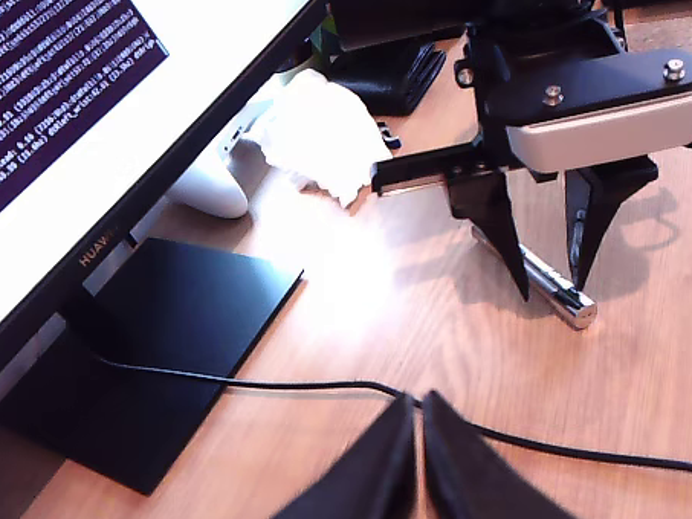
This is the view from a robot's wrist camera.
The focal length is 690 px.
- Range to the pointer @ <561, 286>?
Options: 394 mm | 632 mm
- 394 mm
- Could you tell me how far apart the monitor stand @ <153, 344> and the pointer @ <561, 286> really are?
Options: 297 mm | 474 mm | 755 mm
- 297 mm
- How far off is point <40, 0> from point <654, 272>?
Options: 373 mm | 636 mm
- 373 mm
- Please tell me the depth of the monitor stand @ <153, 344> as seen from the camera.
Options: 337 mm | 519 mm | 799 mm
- 519 mm
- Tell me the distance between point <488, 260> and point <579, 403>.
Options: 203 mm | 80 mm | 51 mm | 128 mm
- 128 mm
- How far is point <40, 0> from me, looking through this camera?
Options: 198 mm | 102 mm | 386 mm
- 386 mm
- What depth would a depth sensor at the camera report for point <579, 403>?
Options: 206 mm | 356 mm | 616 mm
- 356 mm
